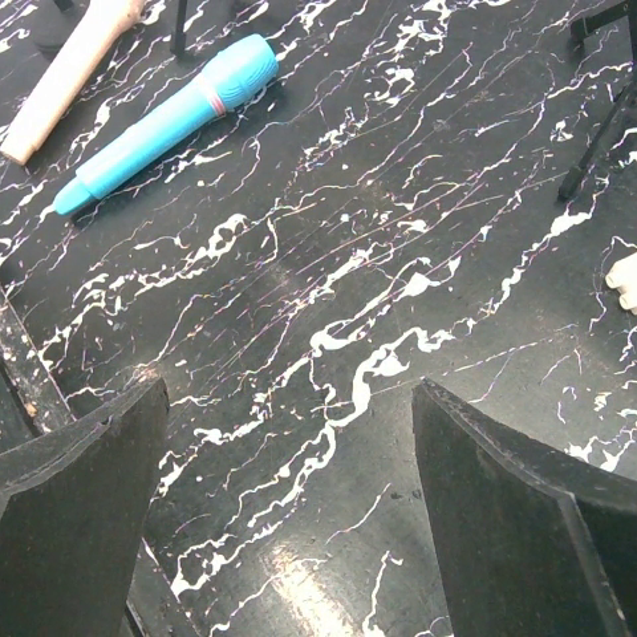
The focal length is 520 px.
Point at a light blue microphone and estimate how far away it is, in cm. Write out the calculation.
Location: (236, 73)
Endpoints: (56, 195), (272, 51)
Span in pixels = √((272 - 56)² + (195 - 51)²) = 260 px
Physical span ≈ 22.9 cm
Depth = focal length · physical span / span in pixels = 520 · 22.9 / 260 = 45.8 cm
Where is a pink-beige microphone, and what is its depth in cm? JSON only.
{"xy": [108, 19], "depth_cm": 53.2}
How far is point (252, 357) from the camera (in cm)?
37.5
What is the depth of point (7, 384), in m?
0.426
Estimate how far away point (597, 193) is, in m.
0.356
